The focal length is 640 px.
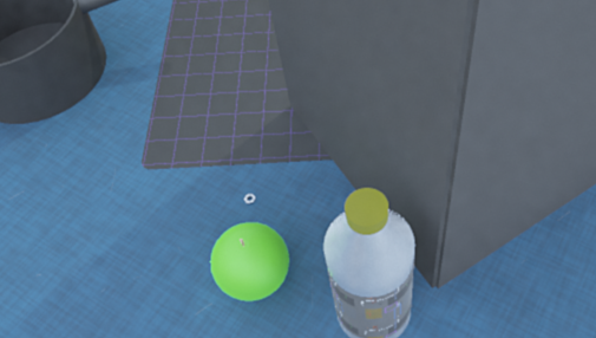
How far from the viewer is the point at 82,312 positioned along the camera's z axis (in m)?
0.626

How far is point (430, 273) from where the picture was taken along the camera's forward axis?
1.882ft

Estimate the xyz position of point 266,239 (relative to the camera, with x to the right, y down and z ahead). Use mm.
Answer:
(-27, 62, 575)

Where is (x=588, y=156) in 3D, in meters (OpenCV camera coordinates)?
(0.262, -0.011, 0.553)

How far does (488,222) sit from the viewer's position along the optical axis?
0.534 m

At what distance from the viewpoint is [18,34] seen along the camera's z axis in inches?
33.36

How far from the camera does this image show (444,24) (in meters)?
0.331

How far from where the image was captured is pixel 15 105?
73.9cm

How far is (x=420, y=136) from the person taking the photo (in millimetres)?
436

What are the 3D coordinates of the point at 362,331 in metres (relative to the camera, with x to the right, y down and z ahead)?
(0.056, 0.138, 0.544)

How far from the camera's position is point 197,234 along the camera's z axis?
0.656 m

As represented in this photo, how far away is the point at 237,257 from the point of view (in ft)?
1.852
